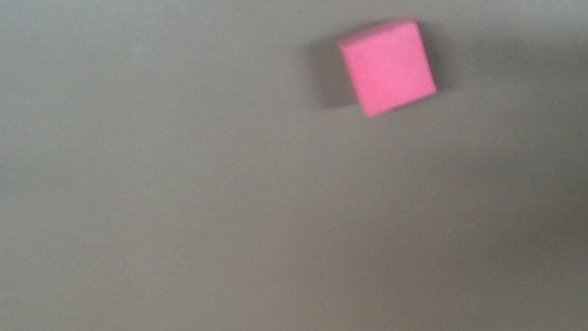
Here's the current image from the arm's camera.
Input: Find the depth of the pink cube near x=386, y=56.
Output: Roughly 46.1 centimetres.
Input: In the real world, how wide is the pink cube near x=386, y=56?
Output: My estimate is 6.2 centimetres.
